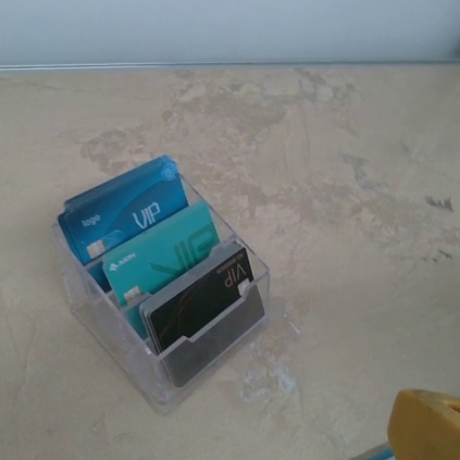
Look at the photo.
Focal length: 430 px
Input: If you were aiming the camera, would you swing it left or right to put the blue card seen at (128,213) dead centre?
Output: left
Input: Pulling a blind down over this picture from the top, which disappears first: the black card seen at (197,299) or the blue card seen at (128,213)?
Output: the blue card
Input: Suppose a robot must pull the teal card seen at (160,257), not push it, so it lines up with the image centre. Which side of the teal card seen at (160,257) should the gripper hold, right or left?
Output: right
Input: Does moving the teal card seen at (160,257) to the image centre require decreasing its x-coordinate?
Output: no
